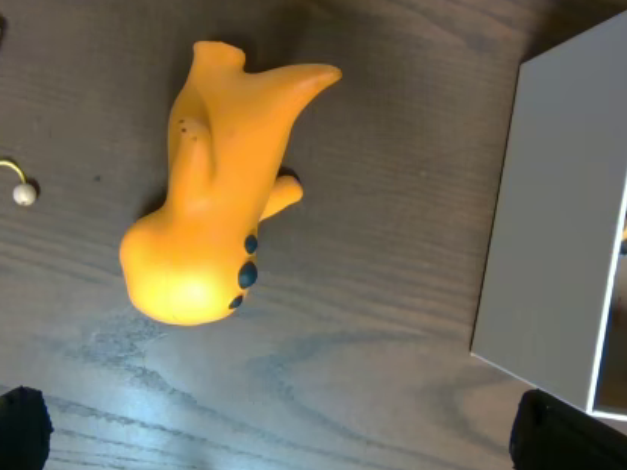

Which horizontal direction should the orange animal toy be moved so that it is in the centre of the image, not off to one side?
Right
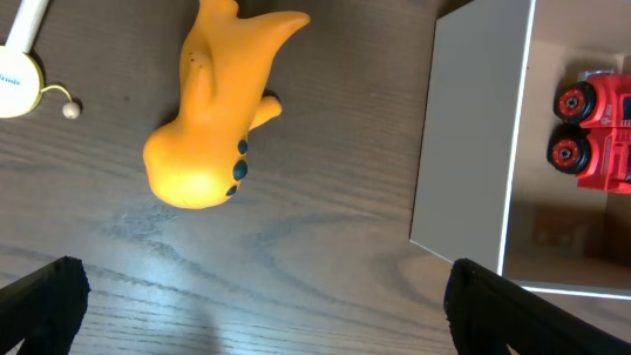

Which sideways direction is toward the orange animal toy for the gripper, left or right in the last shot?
Left
